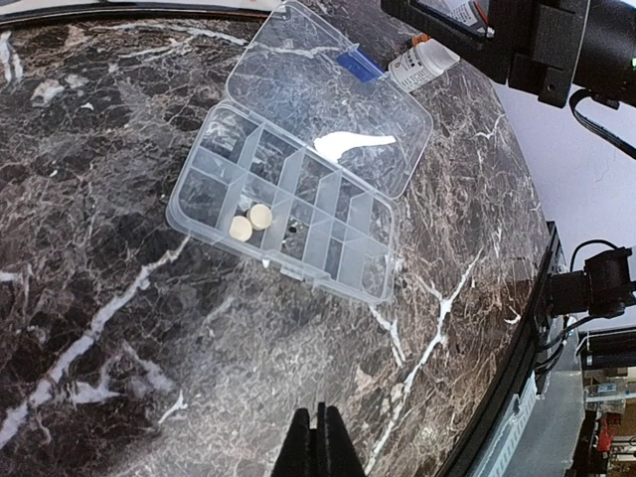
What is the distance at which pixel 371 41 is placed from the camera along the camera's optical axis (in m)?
0.273

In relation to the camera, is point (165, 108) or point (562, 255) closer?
point (165, 108)

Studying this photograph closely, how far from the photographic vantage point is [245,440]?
0.138 metres

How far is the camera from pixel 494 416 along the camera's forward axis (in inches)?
11.08

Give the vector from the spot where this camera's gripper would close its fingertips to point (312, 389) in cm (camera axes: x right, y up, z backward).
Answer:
(-0.1, -2.3, -7.4)

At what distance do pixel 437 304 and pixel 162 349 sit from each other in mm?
198

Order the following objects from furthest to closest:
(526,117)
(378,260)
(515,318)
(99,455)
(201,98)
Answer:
(526,117), (515,318), (378,260), (201,98), (99,455)

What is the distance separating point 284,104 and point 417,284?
152 mm

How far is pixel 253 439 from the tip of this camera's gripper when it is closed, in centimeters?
6.9

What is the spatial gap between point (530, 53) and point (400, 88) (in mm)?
174

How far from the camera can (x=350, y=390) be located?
18.1 centimetres

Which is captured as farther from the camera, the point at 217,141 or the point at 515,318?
the point at 515,318

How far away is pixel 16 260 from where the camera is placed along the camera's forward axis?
9.7 centimetres

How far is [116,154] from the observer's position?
0.426ft

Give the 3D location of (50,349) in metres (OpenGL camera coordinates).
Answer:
(-0.099, -0.042, -0.099)

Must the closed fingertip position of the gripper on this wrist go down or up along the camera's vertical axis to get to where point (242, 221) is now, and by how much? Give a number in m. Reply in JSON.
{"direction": "up", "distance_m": 0.063}

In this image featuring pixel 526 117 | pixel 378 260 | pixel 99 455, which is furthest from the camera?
pixel 526 117

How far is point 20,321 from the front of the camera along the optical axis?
9.4cm

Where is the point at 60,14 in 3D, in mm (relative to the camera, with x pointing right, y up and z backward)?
(-113, 102, -101)

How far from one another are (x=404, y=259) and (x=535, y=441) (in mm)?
384

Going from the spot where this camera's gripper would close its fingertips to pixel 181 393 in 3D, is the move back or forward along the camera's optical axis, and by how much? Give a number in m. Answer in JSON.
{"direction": "forward", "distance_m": 0.035}

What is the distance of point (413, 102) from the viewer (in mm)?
290

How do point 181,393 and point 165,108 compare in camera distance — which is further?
point 165,108

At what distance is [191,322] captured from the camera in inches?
5.40

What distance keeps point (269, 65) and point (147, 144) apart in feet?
0.320

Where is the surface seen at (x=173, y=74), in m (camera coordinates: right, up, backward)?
(-0.070, 0.086, -0.152)

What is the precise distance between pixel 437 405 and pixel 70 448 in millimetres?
237
